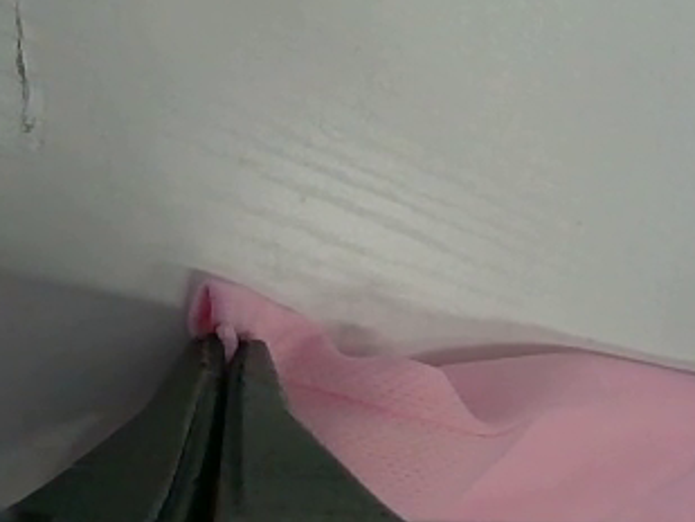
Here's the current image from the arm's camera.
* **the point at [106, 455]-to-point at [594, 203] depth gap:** 4.6 inches
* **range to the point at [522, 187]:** 7.5 inches
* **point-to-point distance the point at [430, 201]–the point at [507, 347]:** 1.8 inches
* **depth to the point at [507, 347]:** 7.9 inches
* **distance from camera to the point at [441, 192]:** 6.9 inches
